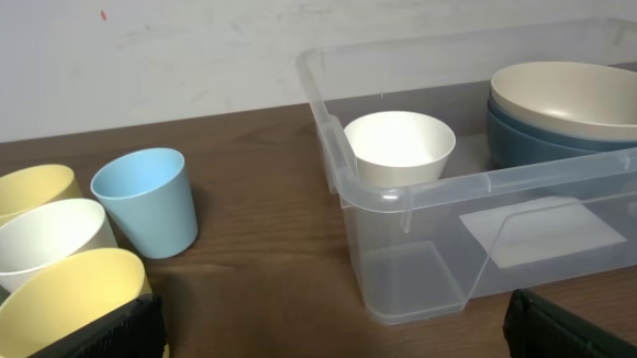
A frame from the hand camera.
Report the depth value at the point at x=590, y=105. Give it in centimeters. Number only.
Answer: 39.5
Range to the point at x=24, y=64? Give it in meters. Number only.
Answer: 0.520
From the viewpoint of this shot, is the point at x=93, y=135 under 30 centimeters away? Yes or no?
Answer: No
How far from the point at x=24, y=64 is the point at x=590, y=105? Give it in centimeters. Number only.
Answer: 74.6
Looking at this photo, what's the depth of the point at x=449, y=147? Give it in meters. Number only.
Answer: 0.351
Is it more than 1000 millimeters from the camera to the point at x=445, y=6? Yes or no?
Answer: No
